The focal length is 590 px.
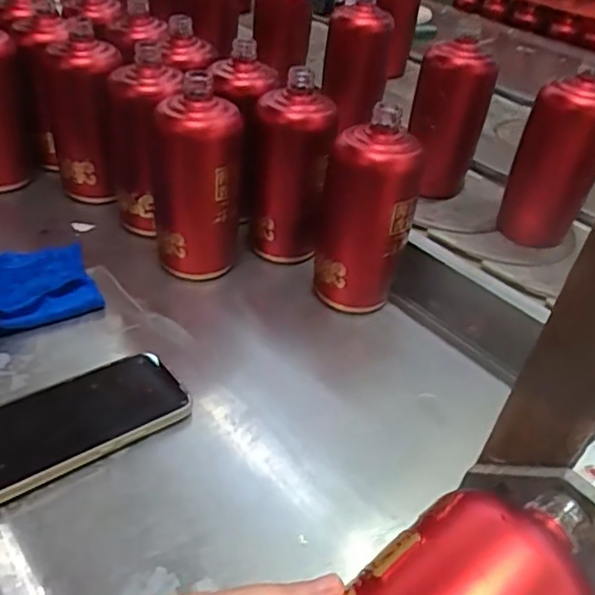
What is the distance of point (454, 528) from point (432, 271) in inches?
15.12

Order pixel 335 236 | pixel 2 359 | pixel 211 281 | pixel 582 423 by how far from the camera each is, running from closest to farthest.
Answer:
1. pixel 582 423
2. pixel 2 359
3. pixel 335 236
4. pixel 211 281

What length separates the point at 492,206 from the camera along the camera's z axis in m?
0.712

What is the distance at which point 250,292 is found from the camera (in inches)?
23.07

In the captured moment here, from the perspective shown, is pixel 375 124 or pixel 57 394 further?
pixel 375 124

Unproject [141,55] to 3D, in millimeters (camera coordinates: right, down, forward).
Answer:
(-146, -226, 556)

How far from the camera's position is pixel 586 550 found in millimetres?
279

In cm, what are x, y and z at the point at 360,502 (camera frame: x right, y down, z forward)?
(4.4, 14.3, 41.4)

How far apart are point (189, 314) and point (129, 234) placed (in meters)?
0.139

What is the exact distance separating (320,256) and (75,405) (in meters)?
0.248

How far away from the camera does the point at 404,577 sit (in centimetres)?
24.5

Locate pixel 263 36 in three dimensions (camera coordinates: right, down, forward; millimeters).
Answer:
(-51, -391, 890)

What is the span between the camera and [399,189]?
19.33 inches

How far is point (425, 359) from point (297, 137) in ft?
0.780

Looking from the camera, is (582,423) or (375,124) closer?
(582,423)

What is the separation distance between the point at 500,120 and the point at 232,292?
583 millimetres

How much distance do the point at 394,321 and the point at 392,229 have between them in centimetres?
10.9

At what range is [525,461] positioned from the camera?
30.2 cm

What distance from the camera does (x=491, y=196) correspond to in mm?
733

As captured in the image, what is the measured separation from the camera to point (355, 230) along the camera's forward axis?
51.2 centimetres

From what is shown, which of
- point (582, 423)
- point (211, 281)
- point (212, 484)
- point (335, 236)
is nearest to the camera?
point (582, 423)

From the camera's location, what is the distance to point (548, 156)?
2.009 ft

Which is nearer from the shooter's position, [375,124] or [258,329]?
[375,124]
